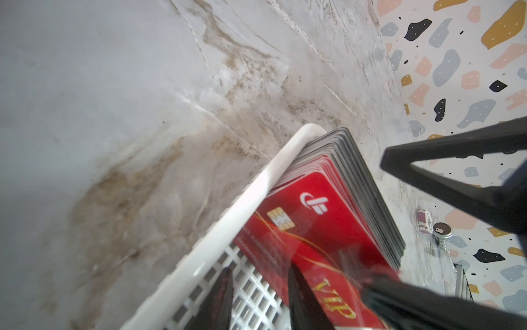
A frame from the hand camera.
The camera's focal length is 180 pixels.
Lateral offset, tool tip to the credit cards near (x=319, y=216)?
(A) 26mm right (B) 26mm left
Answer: (A) 26mm right
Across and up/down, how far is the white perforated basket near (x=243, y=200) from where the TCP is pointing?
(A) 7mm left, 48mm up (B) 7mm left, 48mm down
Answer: (A) 7mm left, 48mm up
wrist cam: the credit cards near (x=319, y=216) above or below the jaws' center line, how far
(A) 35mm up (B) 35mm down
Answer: (A) 35mm up
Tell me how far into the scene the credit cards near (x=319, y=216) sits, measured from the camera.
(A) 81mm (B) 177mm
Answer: (A) 81mm
